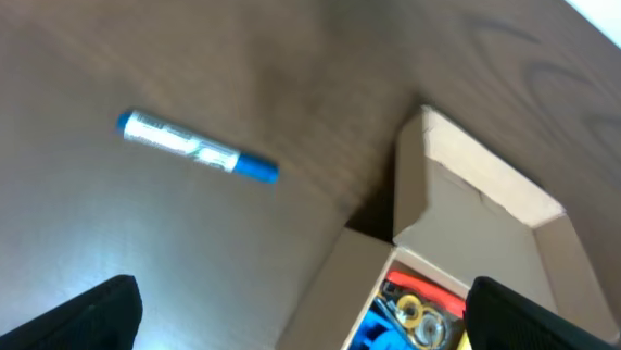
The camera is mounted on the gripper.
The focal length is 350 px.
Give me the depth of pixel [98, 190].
approx. 286 millimetres

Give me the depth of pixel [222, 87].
approx. 313 millimetres

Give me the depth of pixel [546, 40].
approx. 413 millimetres

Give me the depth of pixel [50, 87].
approx. 275 millimetres

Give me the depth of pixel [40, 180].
approx. 274 millimetres

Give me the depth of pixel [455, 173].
approx. 366 millimetres

